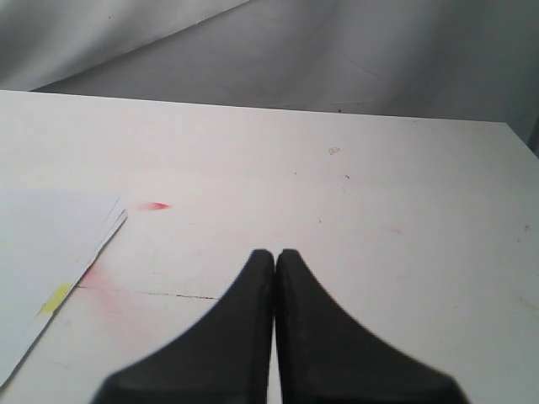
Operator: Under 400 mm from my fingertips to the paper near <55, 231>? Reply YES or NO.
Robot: YES
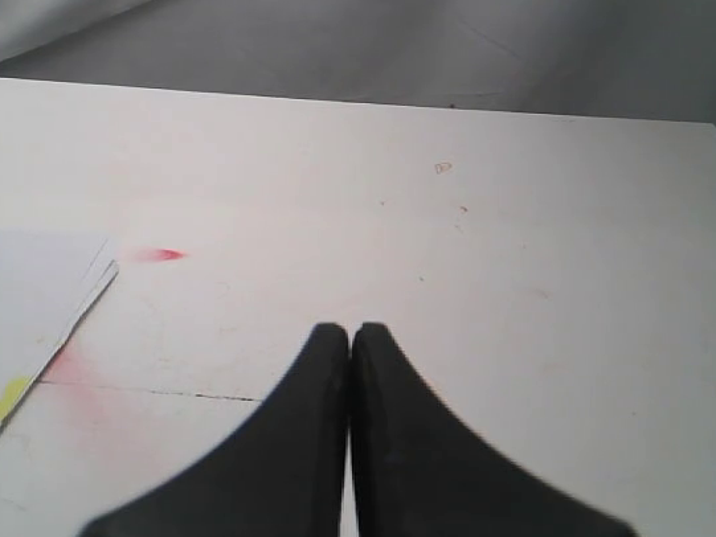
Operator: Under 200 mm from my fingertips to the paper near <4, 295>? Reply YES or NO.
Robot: NO
